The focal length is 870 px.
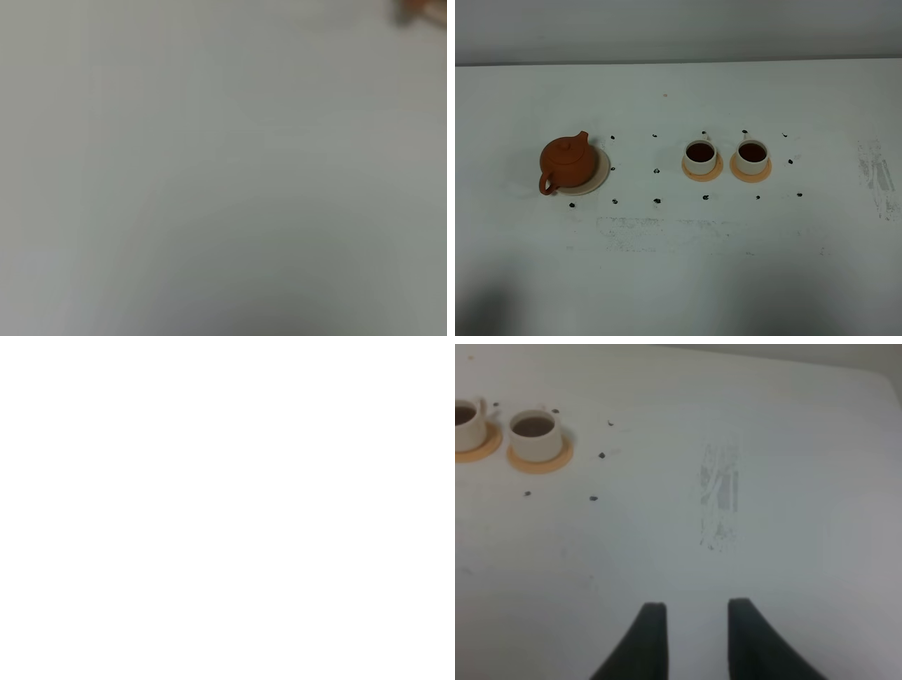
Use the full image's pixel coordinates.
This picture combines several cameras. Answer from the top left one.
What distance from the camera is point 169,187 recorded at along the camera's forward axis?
38.2 centimetres

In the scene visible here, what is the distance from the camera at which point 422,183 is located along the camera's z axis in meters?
0.390

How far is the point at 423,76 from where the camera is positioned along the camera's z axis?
422 mm

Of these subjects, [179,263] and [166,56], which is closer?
[179,263]

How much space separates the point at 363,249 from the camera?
0.371m

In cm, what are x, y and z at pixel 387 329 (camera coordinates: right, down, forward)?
(6.8, 6.6, 35.2)

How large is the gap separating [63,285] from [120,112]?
0.289ft

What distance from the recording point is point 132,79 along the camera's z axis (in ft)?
1.349

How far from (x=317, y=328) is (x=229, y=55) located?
0.471ft

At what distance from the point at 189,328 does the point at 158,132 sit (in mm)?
95

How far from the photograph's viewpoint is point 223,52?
16.63 inches

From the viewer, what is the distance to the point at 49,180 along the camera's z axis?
1.248ft

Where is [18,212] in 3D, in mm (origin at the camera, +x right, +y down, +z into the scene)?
(-87, 19, 372)

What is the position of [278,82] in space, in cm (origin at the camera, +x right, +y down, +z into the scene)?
(2.7, -4.1, 41.5)

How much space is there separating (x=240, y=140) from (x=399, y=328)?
0.111 meters

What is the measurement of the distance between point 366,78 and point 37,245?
0.569 feet

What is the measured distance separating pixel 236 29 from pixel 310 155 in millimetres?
78

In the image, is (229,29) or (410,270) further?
(229,29)

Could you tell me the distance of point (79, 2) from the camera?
433 mm

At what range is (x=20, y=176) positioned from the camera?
0.381 metres

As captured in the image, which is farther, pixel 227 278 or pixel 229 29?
pixel 229 29
